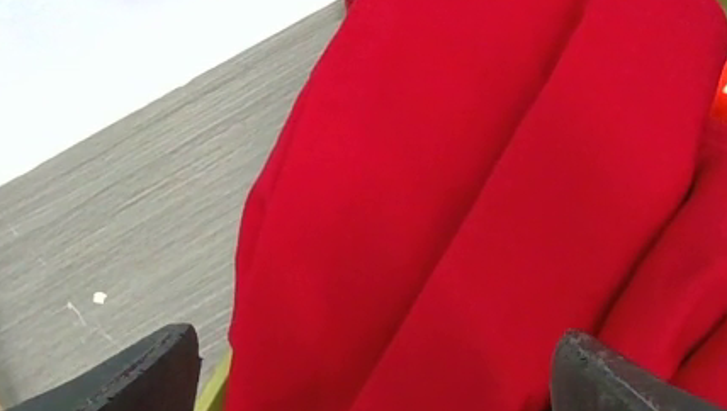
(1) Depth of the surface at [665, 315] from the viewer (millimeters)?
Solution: 204 millimeters
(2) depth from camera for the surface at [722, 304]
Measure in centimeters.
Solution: 20.1 centimeters
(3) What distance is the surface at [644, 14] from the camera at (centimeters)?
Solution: 24.7 centimeters
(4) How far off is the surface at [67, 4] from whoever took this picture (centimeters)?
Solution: 43.3 centimeters
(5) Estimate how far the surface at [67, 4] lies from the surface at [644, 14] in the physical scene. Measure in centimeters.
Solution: 32.7 centimeters
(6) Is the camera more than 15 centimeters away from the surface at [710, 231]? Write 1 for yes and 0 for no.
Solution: 1
